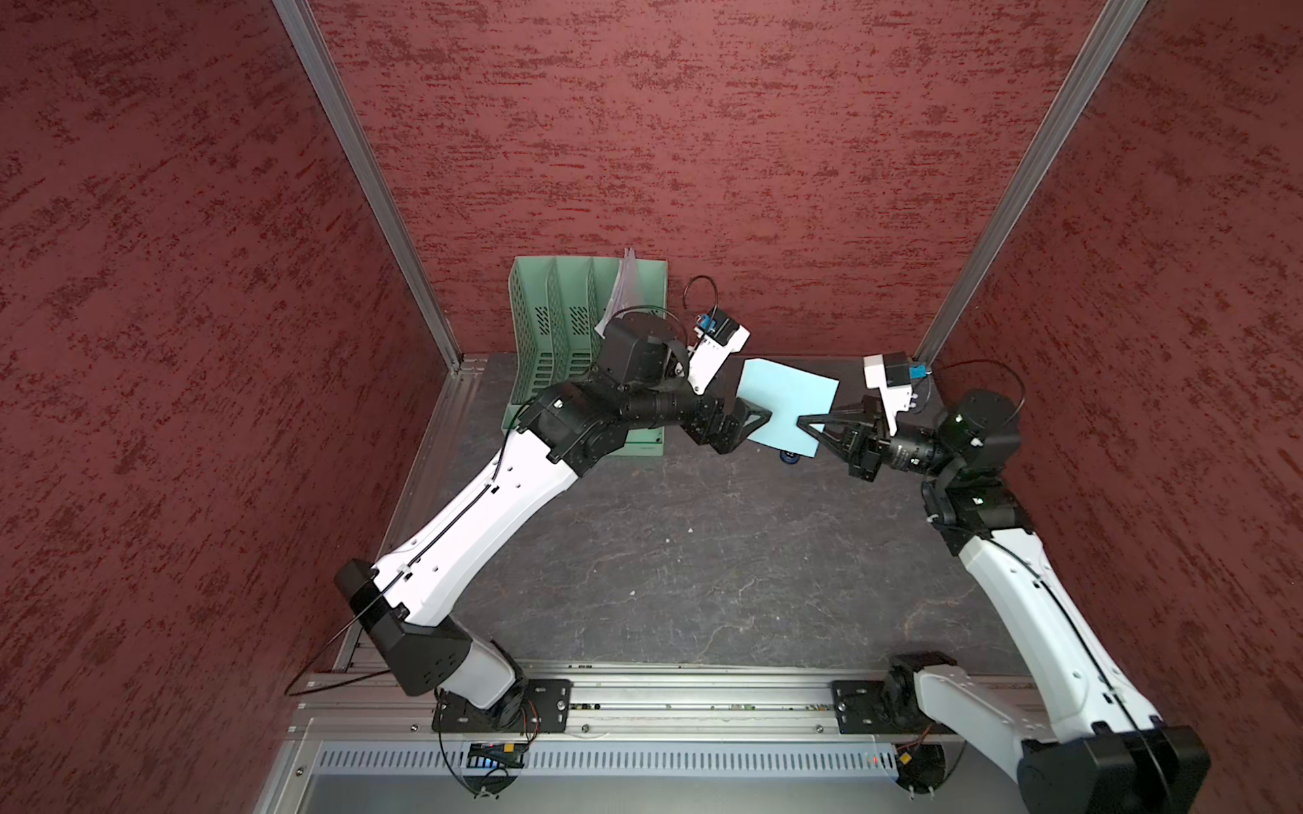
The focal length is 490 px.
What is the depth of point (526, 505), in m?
0.447
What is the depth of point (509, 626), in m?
0.831
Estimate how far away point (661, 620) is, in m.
0.840
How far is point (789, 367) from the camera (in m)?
0.606
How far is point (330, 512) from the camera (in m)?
0.813
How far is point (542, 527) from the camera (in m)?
0.944
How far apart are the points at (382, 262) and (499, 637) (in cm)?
74.6
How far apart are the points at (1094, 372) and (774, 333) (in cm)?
61.1
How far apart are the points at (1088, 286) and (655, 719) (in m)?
0.965
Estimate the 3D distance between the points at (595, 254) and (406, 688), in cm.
84.2
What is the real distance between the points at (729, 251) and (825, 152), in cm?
25.3
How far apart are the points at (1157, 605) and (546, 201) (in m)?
1.160
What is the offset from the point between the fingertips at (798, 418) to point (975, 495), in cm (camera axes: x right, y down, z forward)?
16.9, 8.1, -9.1
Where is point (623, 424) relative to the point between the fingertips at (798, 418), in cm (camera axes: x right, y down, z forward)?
-21.1, 0.1, -14.9
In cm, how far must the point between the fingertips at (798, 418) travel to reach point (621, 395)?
26.2
